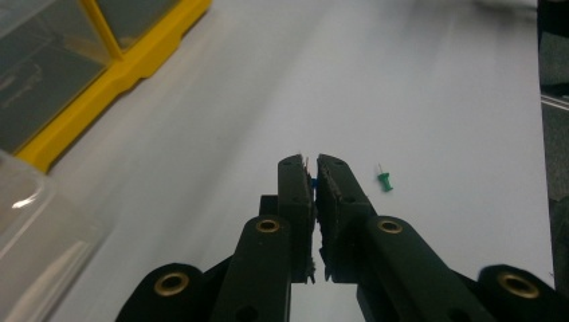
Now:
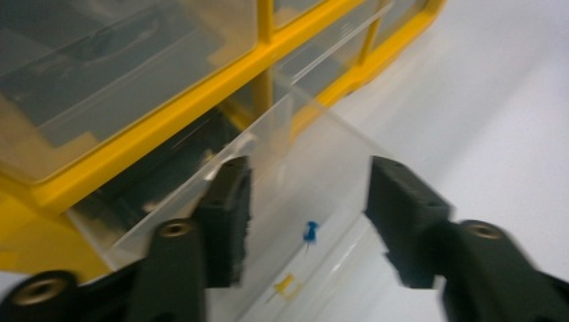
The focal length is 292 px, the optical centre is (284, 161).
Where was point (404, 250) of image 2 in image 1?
on the gripper
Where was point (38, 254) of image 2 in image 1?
out of view
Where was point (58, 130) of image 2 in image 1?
out of view
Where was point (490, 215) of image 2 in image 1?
hidden
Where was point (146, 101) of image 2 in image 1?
out of view
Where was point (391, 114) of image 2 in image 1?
[177, 102]
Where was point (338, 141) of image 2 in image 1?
[116, 148]
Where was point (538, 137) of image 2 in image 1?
[331, 82]
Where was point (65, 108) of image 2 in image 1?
out of view
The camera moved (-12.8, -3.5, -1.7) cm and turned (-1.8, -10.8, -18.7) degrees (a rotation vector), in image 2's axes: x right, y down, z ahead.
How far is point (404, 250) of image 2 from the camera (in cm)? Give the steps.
Match in image 1: it moves with the camera, so can't triangulate
Depth ≈ 7.8 cm
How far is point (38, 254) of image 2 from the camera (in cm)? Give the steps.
Match in image 1: out of view, so can't triangulate
Depth ≈ 11.1 cm
